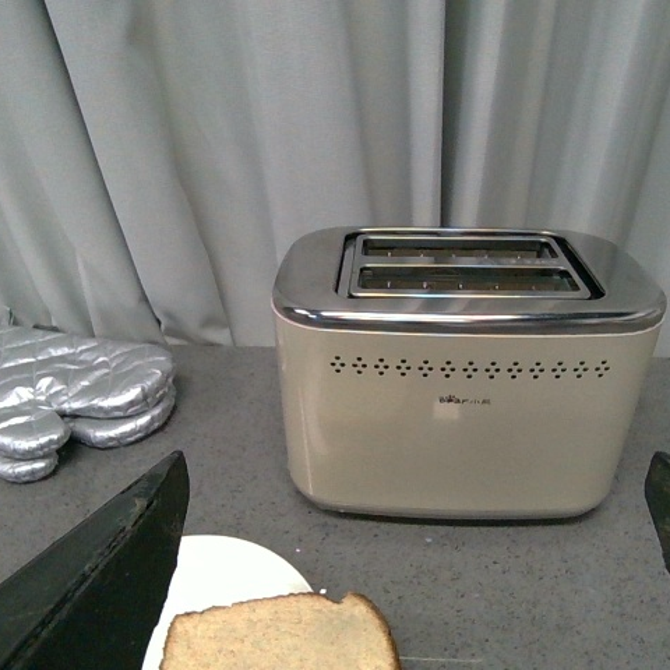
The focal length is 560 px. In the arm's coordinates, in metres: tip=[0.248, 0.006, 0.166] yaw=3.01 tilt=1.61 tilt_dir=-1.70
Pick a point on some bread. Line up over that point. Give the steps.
Bread: at (279, 635)
Going straight down, the gripper lands: below the image
Offset right in the image ~ -0.061 m
Offset up in the image ~ 0.120 m
Image right, in the arm's axes = (cos(yaw), sin(yaw)) = (cos(3.01), sin(3.01)) = (-0.991, 0.131)
Image up, in the arm's axes = (-sin(yaw), cos(yaw)) = (-0.131, -0.991)
Move = offset right * image right + offset up * image up = -0.061 * (-0.991, 0.131) + 0.120 * (-0.131, -0.991) = (0.045, -0.127) m
Goal = tip + move = (0.248, 0.006) + (0.045, -0.127) = (0.293, -0.121) m
Length of the move = sqrt(0.045**2 + (-0.127)**2) = 0.135 m
Lined up to begin with (within 0.02 m)? 0.135 >= 0.02, so no
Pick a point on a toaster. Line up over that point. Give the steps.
Toaster: at (464, 378)
Going straight down, the gripper lands: below the image
Offset right in the image ~ 0.051 m
Offset up in the image ~ 0.210 m
Image right, in the arm's axes = (cos(yaw), sin(yaw)) = (cos(3.01), sin(3.01)) = (-0.991, 0.131)
Image up, in the arm's axes = (-sin(yaw), cos(yaw)) = (-0.131, -0.991)
Move = offset right * image right + offset up * image up = 0.051 * (-0.991, 0.131) + 0.210 * (-0.131, -0.991) = (-0.078, -0.201) m
Goal = tip + move = (0.248, 0.006) + (-0.078, -0.201) = (0.170, -0.195) m
Length of the move = sqrt((-0.078)**2 + (-0.201)**2) = 0.216 m
Lined up to begin with (within 0.02 m)? 0.216 >= 0.02, so no
